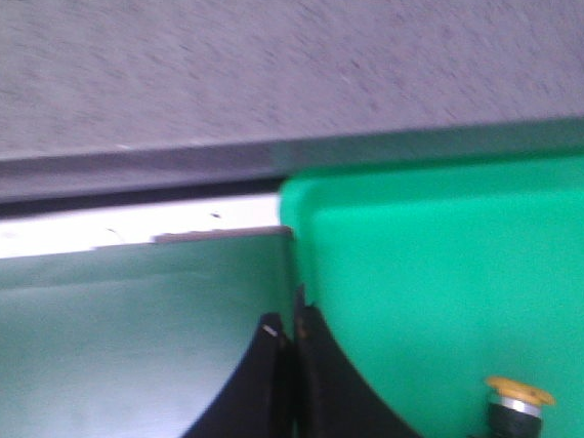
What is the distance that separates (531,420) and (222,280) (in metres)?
0.189

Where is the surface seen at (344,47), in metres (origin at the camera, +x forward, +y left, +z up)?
(0.306, -0.032, 0.104)

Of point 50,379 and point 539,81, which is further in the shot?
point 539,81

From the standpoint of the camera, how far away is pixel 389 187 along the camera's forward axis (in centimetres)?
35.1

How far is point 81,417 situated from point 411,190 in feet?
0.804

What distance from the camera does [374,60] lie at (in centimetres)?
30.3

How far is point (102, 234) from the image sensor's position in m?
0.340

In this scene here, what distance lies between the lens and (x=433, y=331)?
1.106 ft

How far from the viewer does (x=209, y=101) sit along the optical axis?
0.290 metres

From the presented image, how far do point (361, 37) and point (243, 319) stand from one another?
18.2 centimetres

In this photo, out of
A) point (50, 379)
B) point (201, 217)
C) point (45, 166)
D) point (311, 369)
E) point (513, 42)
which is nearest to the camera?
point (311, 369)

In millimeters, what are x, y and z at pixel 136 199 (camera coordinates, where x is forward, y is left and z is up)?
(349, 108, 14)

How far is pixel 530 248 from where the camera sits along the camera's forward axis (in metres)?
0.358

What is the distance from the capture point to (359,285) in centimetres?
34.7

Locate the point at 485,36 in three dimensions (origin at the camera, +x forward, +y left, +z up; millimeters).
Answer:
(310, -117, 111)

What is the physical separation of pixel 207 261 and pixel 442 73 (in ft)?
0.575

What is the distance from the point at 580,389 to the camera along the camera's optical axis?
326 millimetres

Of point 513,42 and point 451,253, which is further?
point 451,253

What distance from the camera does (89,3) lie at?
31.4cm

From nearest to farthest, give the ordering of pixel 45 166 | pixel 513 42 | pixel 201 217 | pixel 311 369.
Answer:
pixel 311 369 < pixel 45 166 < pixel 513 42 < pixel 201 217

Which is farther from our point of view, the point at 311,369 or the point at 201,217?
the point at 201,217

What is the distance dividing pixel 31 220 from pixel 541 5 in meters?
0.358

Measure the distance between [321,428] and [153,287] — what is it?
218 mm
